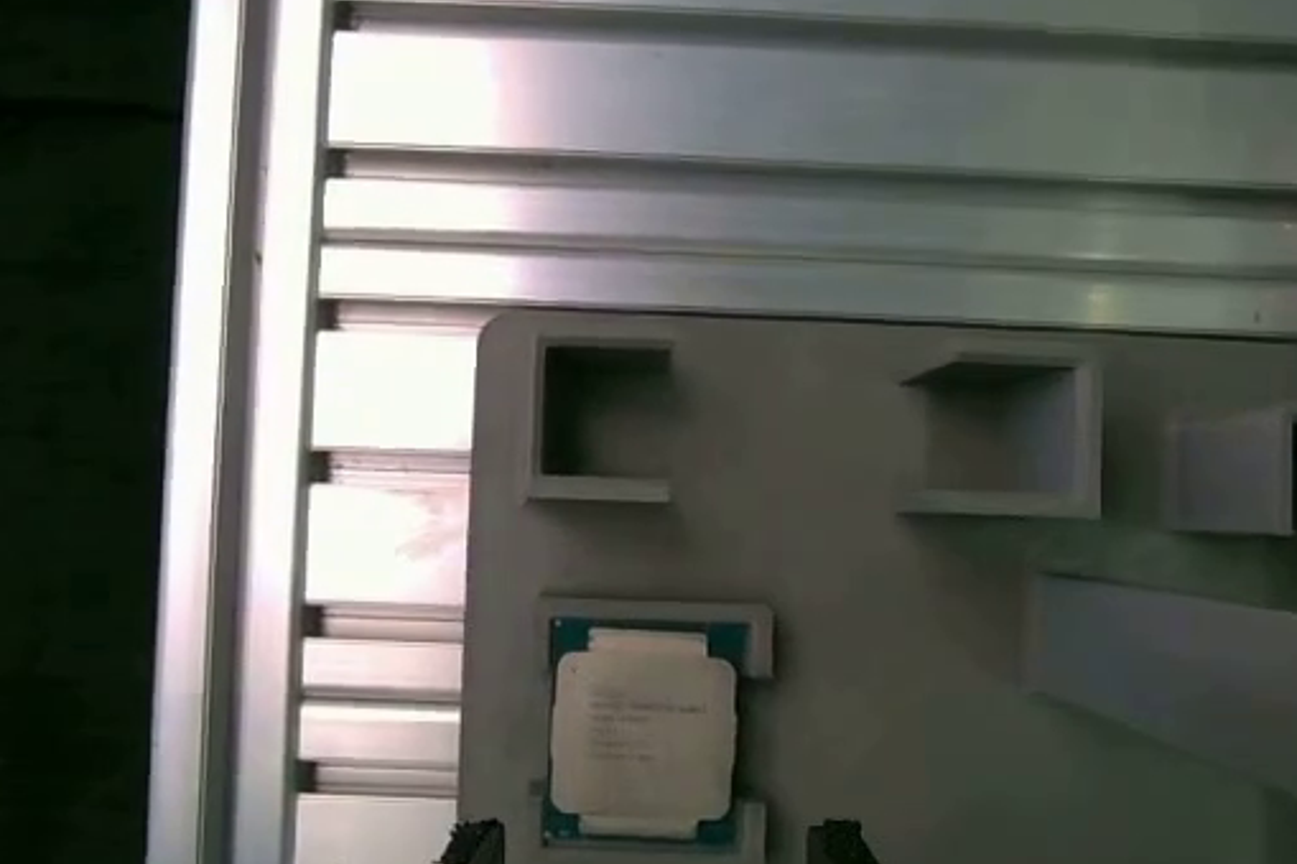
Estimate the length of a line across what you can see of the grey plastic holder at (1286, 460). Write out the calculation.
Actual size ≈ 2.8 cm
Edges: (1286, 403), (1286, 533)
Size in pixels = 533 - 403 = 130 px
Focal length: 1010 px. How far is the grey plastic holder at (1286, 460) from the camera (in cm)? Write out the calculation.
Depth = focal length * actual size / size in pixels = 1010 * 2.8 / 130 = 21.8 cm
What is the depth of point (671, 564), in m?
0.256
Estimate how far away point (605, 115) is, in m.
0.266
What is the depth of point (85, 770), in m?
1.080
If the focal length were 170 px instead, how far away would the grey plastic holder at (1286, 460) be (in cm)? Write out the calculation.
Depth = focal length * actual size / size in pixels = 170 * 2.8 / 130 = 3.7 cm
